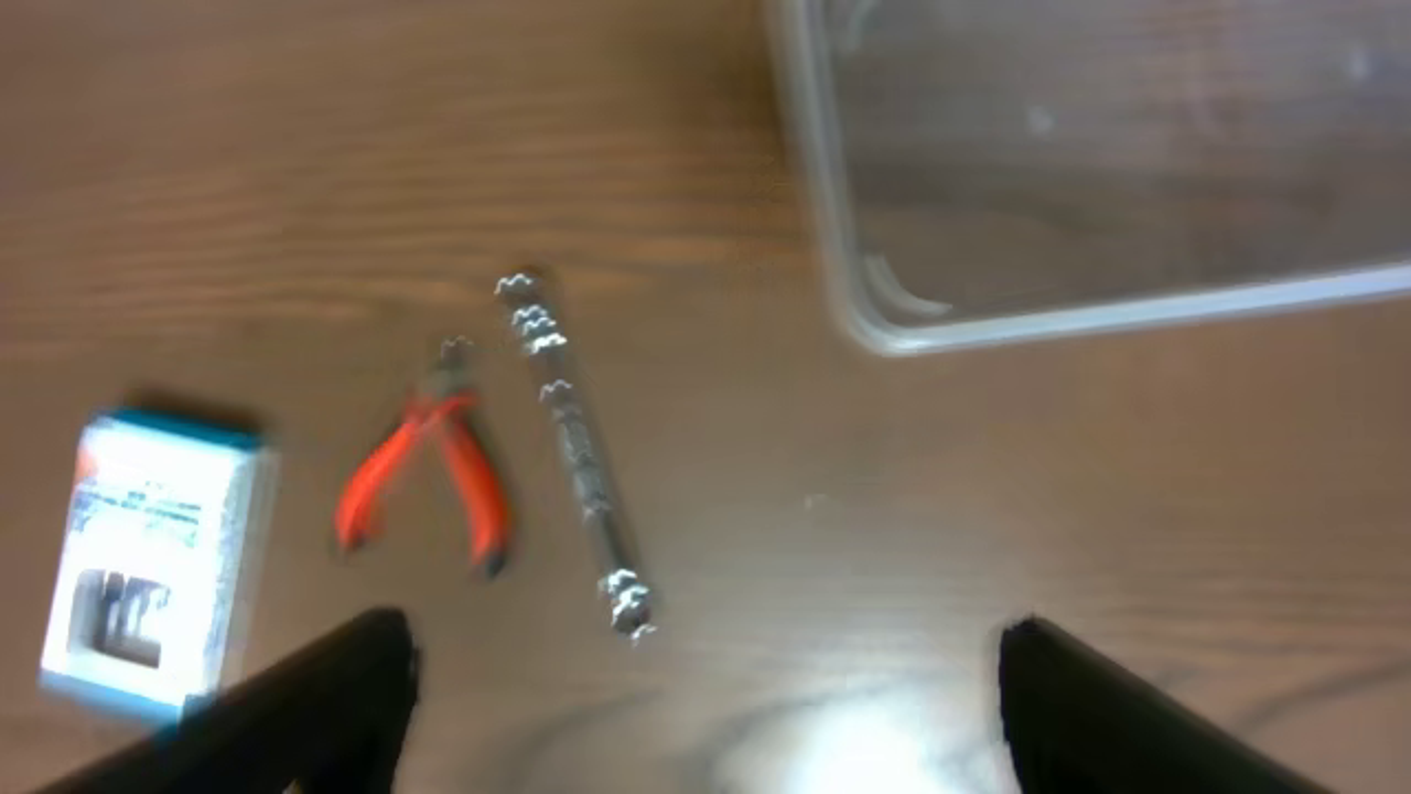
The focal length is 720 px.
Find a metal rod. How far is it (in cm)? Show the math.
Pixel: (521, 290)
Edge pixels: (517, 272), (643, 634)
Span in the image = sqrt((643 - 517)^2 + (634 - 272)^2) = 383 px
Physical span ≈ 17.2 cm
Distance = focal length * physical span / span in the image = 720 * 17.2 / 383 = 32.3 cm
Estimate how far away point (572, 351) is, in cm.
32.2
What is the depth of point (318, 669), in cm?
7.4
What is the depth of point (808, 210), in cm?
30.7
